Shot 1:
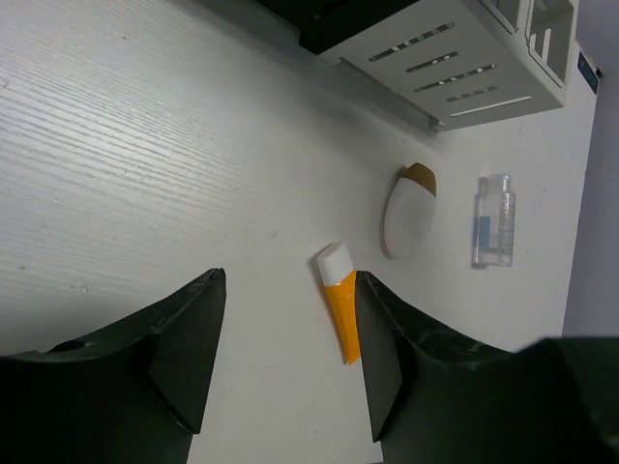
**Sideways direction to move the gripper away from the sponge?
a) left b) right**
a) left

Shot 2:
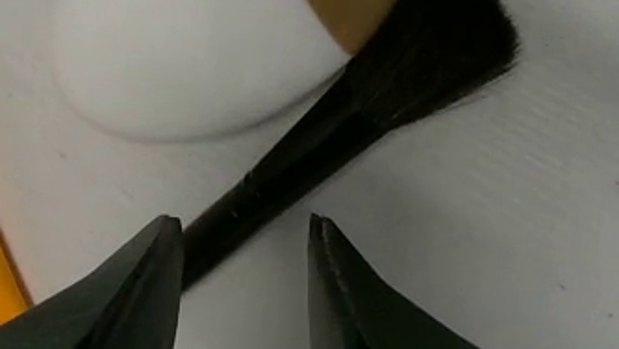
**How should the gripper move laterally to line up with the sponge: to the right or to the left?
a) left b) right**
a) left

